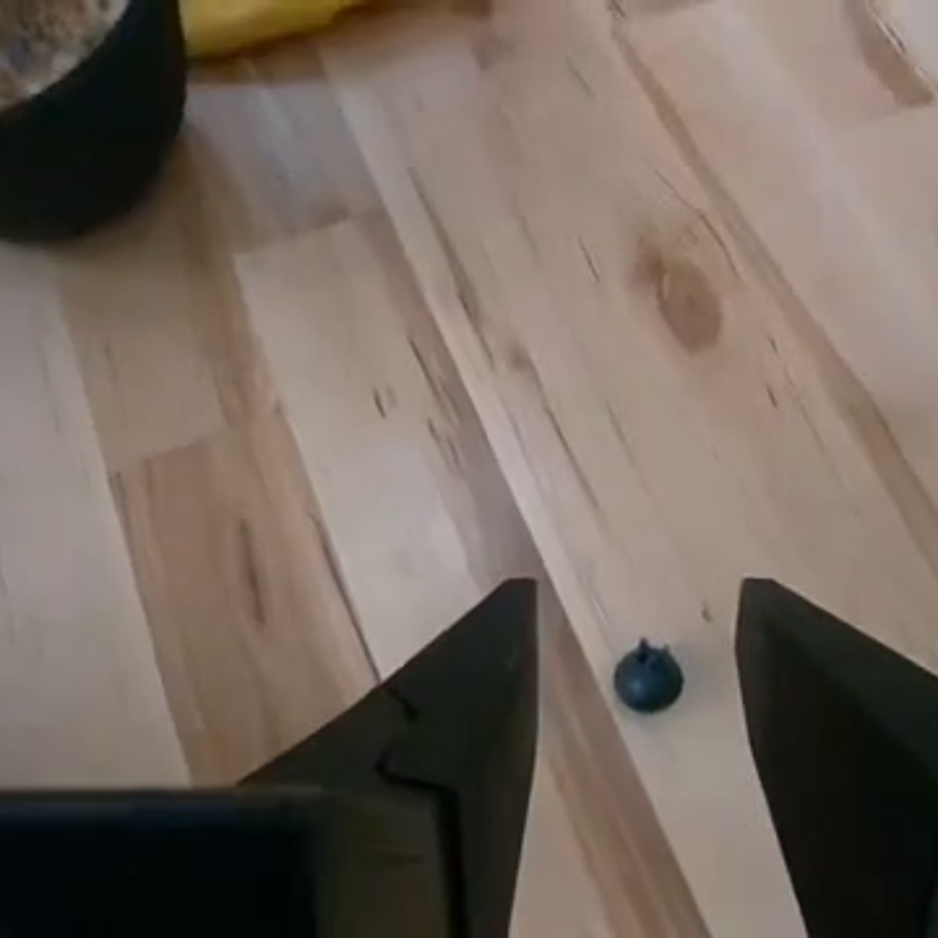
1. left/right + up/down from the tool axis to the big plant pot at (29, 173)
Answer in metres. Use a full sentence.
For the TCP to aim directly at the big plant pot at (29, 173), the required in-plane correction is 0.134 m left and 0.055 m up.
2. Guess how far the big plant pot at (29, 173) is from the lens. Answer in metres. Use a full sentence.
From where the picture was taken, the big plant pot at (29, 173) is about 0.189 m away.
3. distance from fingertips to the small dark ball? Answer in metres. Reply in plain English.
Distance from the fingertips to the small dark ball: 0.079 m.
